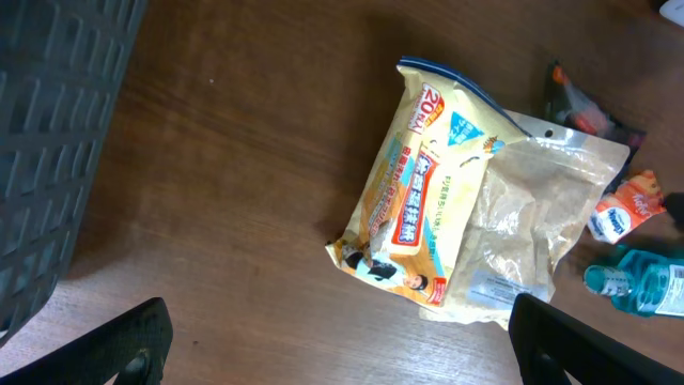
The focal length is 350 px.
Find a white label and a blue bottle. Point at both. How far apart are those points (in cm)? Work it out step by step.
White label: at (495, 290), depth ≈ 35.0 cm
Blue bottle: at (642, 283), depth ≈ 35.3 cm
Offset across the image ≈ 15.4 cm
Depth offset = 35.3 − 35.0 = 0.3 cm
Straight-line distance = √(offset across the image² + depth offset²) = √(15.4² + 0.3²) = 15.4 cm
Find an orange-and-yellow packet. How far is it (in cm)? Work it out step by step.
Pixel: (625, 208)
Edges: (591, 231), (658, 187)
Size in pixels = √((658 − 591)² + (231 − 187)²) = 80 px
True size ≈ 8.0 cm
Distance = focal length × true size / size in pixels = 350 × 8.0 / 80 = 35.0 cm
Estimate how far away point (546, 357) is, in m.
0.080
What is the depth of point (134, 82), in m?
0.297
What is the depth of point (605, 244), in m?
0.402
